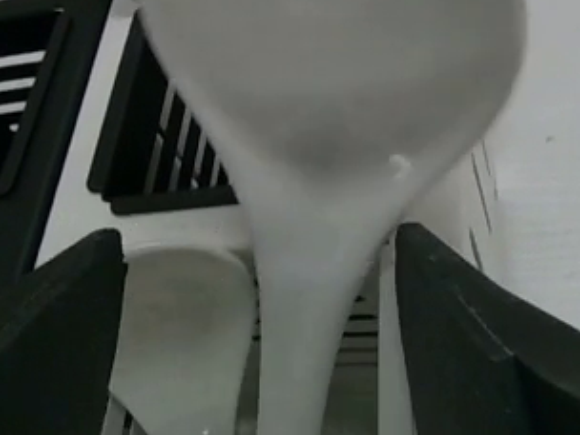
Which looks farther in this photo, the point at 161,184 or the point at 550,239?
the point at 550,239

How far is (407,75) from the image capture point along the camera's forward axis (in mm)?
125

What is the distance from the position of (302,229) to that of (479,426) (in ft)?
0.200

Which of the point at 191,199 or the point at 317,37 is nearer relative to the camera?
the point at 317,37

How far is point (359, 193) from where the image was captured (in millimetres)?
137

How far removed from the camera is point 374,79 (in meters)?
0.126

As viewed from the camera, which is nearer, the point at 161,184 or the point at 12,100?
the point at 161,184

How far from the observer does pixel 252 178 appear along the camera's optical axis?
13.6 cm

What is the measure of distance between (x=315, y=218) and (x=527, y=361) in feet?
0.209

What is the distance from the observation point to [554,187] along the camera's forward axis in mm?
299

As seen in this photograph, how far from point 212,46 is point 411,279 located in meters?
0.052

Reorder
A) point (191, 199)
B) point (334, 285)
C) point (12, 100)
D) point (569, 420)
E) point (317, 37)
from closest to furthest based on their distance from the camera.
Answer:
point (569, 420), point (317, 37), point (334, 285), point (191, 199), point (12, 100)

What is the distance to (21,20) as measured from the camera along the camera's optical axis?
245 mm

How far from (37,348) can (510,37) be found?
0.279 ft

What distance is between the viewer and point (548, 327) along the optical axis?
9.4cm

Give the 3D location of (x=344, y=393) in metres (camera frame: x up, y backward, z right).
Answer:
(-0.058, -0.259, 0.018)

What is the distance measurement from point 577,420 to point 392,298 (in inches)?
3.81

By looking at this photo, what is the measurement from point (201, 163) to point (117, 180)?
0.047 m

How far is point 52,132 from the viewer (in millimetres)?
213

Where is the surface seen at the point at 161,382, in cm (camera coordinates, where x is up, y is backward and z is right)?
(-3.6, -16.9, -2.8)

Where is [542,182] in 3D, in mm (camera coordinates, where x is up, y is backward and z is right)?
(14, -302, 101)

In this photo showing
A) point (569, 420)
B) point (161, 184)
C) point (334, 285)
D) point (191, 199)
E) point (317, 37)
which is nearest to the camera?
point (569, 420)

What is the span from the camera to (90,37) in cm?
22.9
